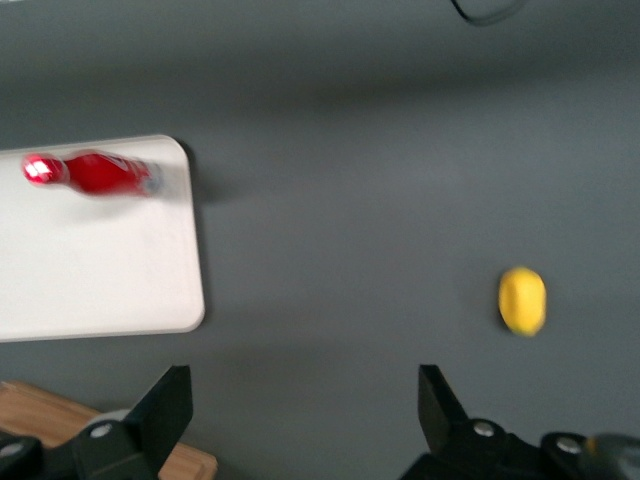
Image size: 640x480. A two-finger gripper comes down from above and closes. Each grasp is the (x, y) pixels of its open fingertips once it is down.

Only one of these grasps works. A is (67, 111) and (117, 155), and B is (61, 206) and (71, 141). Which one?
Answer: B

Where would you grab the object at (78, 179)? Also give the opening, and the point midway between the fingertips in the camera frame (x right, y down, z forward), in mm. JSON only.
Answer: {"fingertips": [[68, 198], [72, 149]], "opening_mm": 47, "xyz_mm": [-248, -65, 373]}

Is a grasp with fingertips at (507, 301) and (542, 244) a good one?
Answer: No

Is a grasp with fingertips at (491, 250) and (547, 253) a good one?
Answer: No

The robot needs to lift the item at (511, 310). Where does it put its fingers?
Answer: [[488, 303], [547, 285]]

